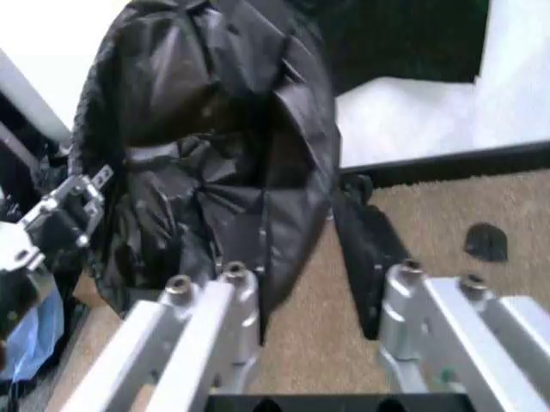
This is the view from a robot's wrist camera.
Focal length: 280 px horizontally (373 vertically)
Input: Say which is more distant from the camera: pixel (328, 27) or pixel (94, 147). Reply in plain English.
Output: Out of pixel (328, 27) and pixel (94, 147), the one further from the camera is pixel (328, 27).
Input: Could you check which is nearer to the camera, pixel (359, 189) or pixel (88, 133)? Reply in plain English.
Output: Between pixel (359, 189) and pixel (88, 133), the one closer to the camera is pixel (88, 133).
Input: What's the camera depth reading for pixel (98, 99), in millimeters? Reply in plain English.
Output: Pixel (98, 99) is at a depth of 284 mm.
